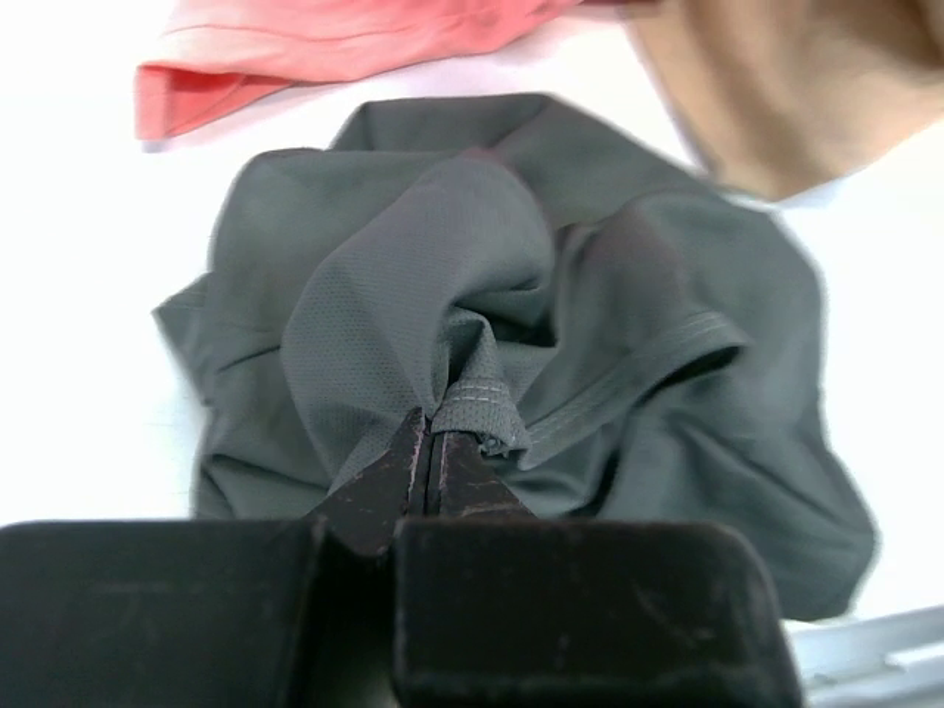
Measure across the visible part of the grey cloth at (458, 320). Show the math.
True size ≈ 25.6 cm
Opposite edges: (204, 277), (817, 382)
Size in pixels = sqrt((817 - 204)^2 + (382 - 277)^2) = 622 px
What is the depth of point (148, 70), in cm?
22.2
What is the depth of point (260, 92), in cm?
26.2
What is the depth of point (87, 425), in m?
0.226
